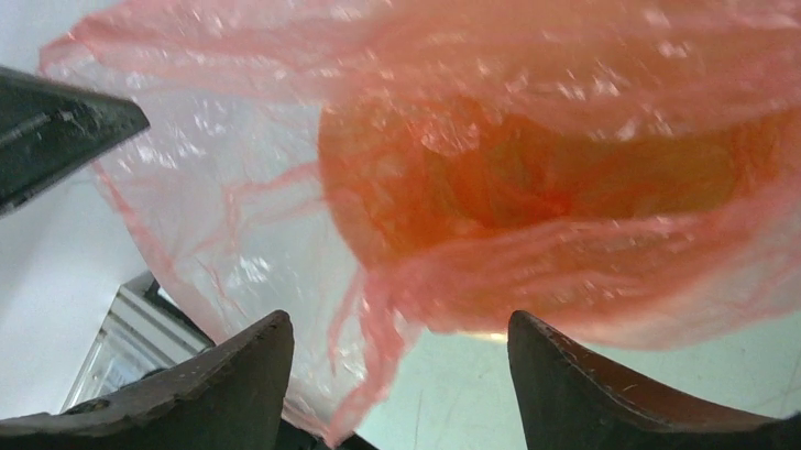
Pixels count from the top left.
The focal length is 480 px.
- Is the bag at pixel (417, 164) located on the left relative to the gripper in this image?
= No
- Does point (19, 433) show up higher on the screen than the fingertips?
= No
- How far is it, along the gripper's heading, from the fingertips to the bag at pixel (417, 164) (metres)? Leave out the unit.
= 0.133
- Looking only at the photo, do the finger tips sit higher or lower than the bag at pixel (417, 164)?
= Lower
